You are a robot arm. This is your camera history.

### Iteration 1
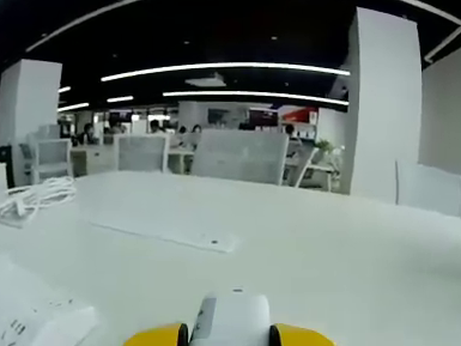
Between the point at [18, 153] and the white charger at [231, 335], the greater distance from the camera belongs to the point at [18, 153].

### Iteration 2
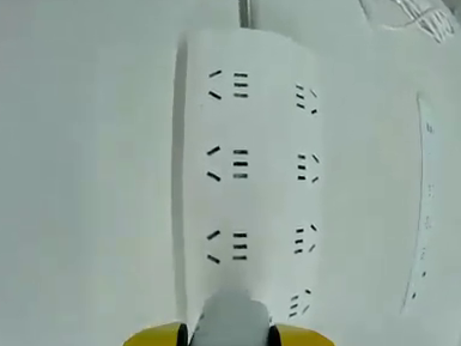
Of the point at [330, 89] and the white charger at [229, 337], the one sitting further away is the point at [330, 89].

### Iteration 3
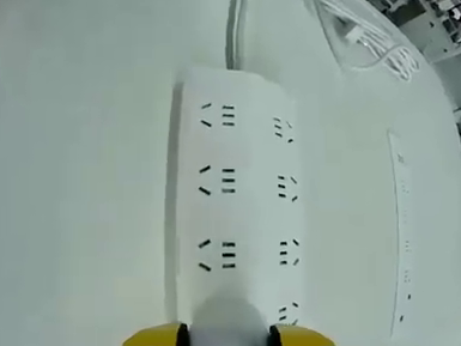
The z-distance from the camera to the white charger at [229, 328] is 0.1 metres.
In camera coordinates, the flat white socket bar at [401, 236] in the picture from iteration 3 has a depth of 0.3 metres.

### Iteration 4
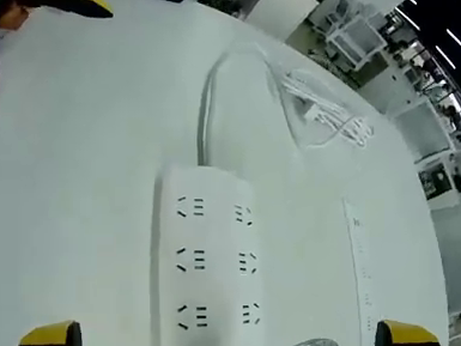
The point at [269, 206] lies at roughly 0.3 metres from the camera.
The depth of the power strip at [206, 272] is 0.2 metres.
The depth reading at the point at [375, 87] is 2.5 metres.
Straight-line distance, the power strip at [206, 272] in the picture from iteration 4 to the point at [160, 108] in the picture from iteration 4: 0.2 metres.
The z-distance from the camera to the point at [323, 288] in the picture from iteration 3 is 0.2 metres.
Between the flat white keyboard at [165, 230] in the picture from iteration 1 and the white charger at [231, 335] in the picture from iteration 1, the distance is 0.3 metres.
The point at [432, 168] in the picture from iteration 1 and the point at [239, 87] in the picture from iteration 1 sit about 4.2 metres from each other.
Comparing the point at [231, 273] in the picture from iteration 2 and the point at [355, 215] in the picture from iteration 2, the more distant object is the point at [355, 215] in the picture from iteration 2.
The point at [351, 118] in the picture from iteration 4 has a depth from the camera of 0.4 metres.
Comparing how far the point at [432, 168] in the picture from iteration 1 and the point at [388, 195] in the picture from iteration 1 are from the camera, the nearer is the point at [432, 168] in the picture from iteration 1.
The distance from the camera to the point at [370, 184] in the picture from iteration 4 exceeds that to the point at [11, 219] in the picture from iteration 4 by 0.3 metres.
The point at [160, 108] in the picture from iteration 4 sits 0.3 metres from the camera.
